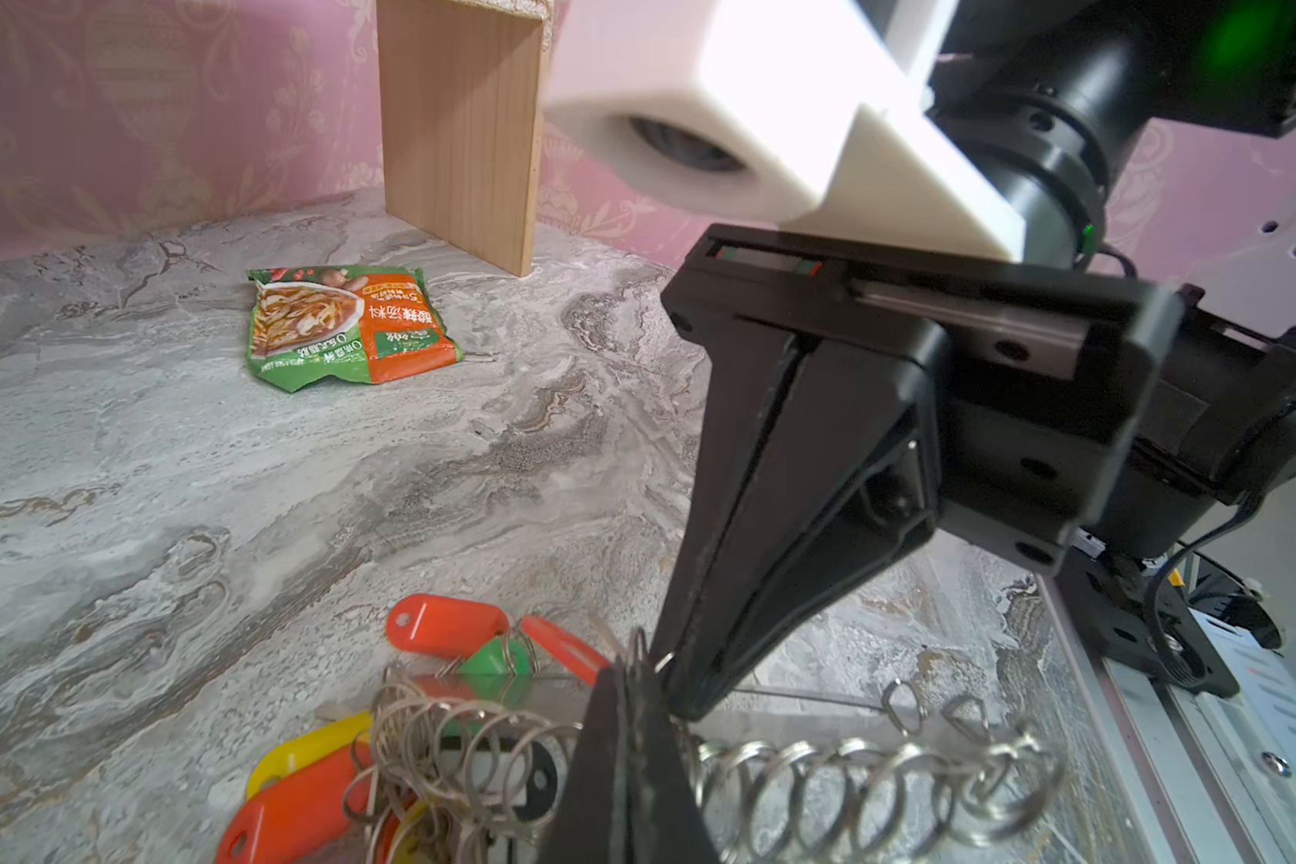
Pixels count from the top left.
Guess the length of the red-tagged key at (447, 627).
[1] 73 mm
[2] 28 mm
[3] 45 mm

3

what is distance of the red-tagged key at (447, 627) to the camera
[1] 459 mm
[2] 209 mm

2

